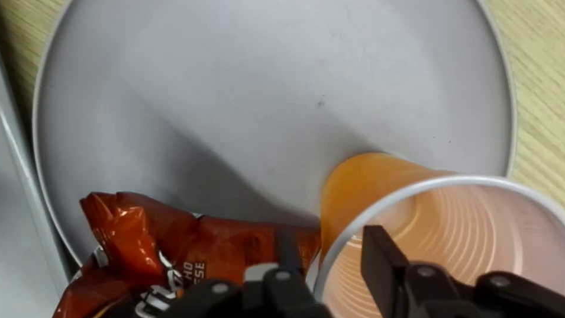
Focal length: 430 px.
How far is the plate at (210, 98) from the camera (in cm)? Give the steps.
Actual span ≈ 25.9 cm
Opposite edges: (33, 138), (505, 62)
Span in pixels = √((505 − 33)² + (138 − 62)²) = 478 px
Depth = focal length × actual span / span in pixels = 430 × 25.9 / 478 = 23.3 cm
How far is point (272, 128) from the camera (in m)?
0.25
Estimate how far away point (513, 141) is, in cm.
23.2
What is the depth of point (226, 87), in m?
0.24
